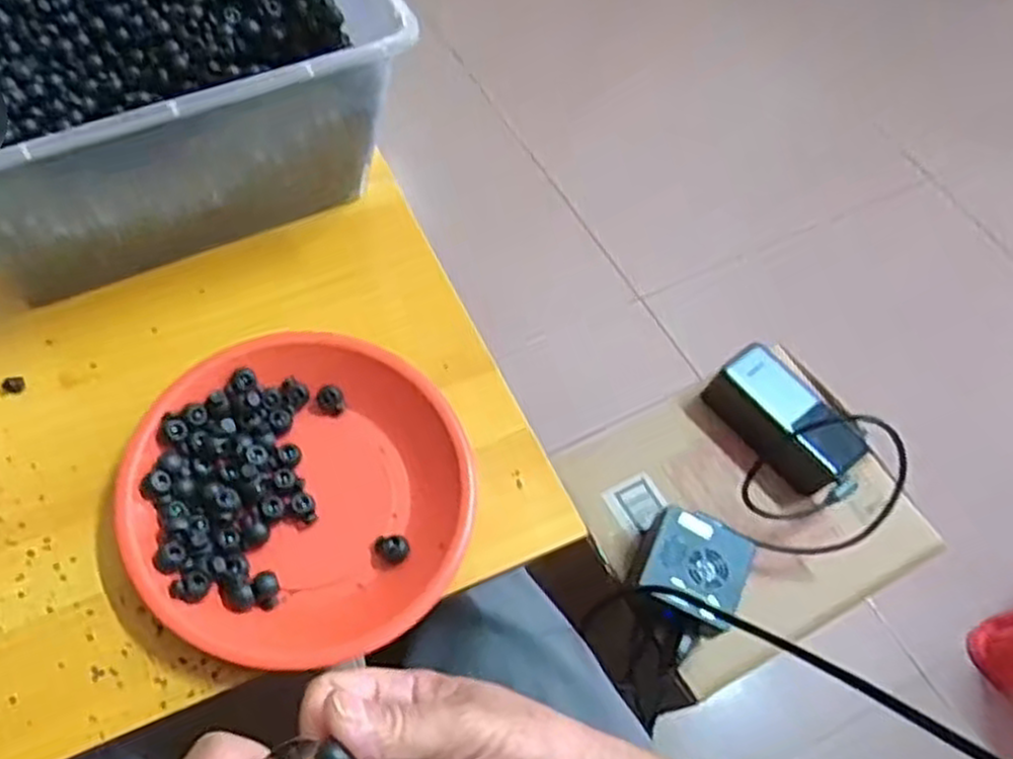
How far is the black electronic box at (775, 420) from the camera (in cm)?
69.5
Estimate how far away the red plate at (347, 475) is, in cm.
45.1
